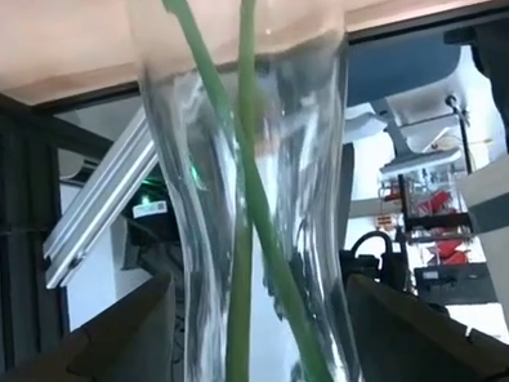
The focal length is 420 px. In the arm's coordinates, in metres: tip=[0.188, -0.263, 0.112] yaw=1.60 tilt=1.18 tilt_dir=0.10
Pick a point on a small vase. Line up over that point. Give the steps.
Small vase: pixel (255, 209)
Spot straight below the gripper: (262, 291)
Gap right in the picture ≈ 0.002 m
Gap up in the picture ≈ -0.006 m (measured parallel to the ground, though from here the point appears above the landing spot)
Picture right, in the arm's axes = (cos(yaw), sin(yaw)) = (cos(1.60), sin(1.60)) = (-0.029, 1.000)
Picture up, in the arm's axes = (-sin(yaw), cos(yaw)) = (-1.000, -0.029)
Move = gap right × picture right + gap up × picture up = 0.002 × (-0.029, 1.000) + (-0.006) × (-1.000, -0.029) = (0.006, 0.002) m
New position = tip + move = (0.188, -0.263) + (0.006, 0.002) = (0.194, -0.261) m
Length of the move = √(0.006² + 0.002²) = 0.006 m
Lined up before the move (within 0.02 m)? 0.006 < 0.02, so yes
